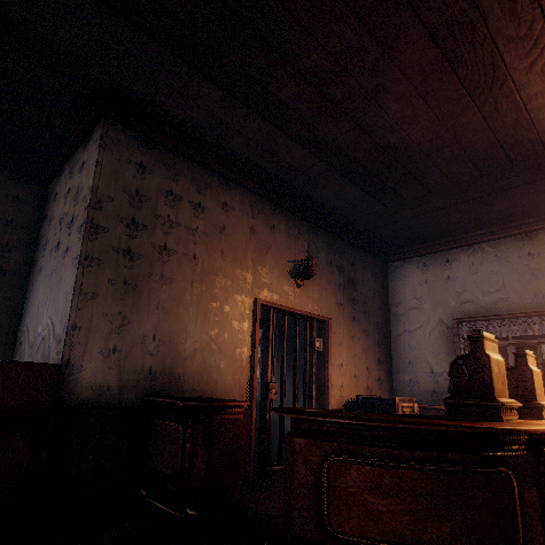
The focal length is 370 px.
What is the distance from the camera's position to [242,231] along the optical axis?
4926mm

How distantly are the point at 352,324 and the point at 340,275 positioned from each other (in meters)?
0.87

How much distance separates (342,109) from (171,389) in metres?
3.42

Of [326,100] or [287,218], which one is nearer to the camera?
[326,100]

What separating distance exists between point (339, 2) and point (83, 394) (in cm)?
379

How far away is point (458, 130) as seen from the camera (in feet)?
14.0

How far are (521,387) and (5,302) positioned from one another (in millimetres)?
5717

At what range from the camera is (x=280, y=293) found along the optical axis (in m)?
5.25

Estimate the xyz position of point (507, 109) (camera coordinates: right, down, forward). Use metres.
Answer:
(2.34, -1.62, 3.98)

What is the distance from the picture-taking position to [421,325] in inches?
277

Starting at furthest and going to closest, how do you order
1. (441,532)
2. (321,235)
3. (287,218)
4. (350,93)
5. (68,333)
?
(321,235) > (287,218) > (350,93) > (68,333) > (441,532)

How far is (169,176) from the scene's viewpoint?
13.8 ft

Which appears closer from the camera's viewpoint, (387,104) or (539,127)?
(387,104)

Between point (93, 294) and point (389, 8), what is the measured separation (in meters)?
3.40

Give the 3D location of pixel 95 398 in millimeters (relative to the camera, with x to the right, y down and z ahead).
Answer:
(-1601, 1144, 3150)

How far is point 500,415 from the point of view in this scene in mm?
2413

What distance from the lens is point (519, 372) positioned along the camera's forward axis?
3.45m

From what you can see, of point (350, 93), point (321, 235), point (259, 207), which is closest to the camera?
point (350, 93)

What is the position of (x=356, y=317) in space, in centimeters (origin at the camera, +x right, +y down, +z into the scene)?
(146, 81, 659)

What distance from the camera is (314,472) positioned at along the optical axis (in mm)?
2160

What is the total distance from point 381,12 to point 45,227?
440 cm

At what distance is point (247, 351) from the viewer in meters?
4.58
